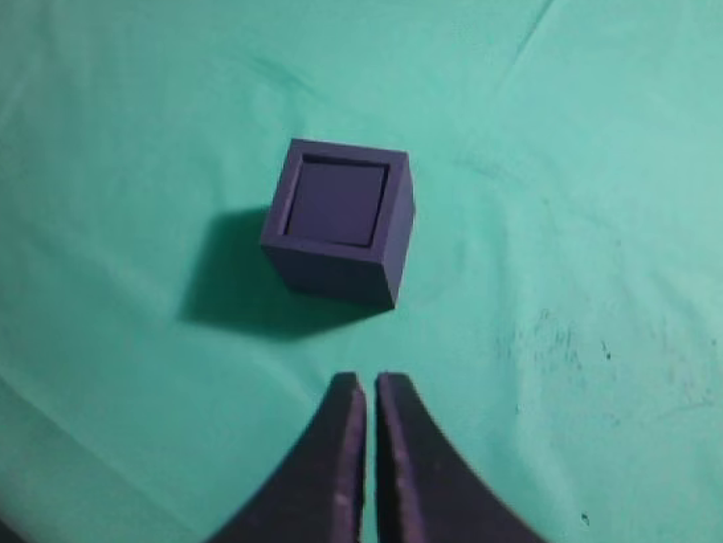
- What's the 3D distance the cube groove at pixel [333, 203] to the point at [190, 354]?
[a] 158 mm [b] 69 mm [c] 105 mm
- a
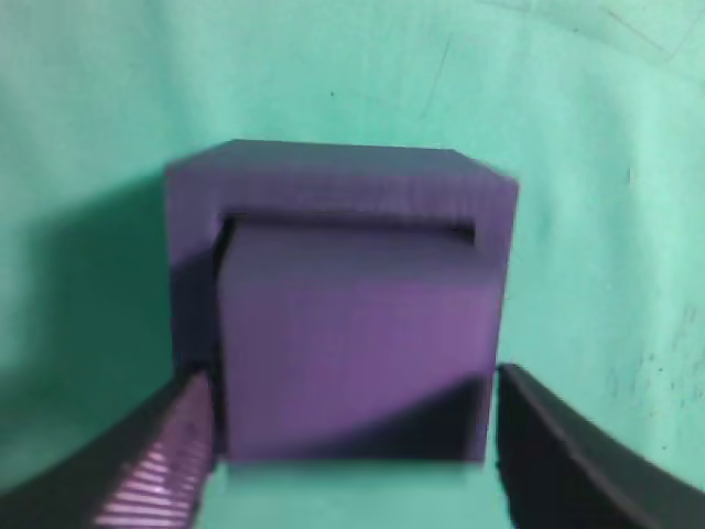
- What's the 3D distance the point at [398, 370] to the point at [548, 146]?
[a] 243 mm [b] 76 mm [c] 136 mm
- c
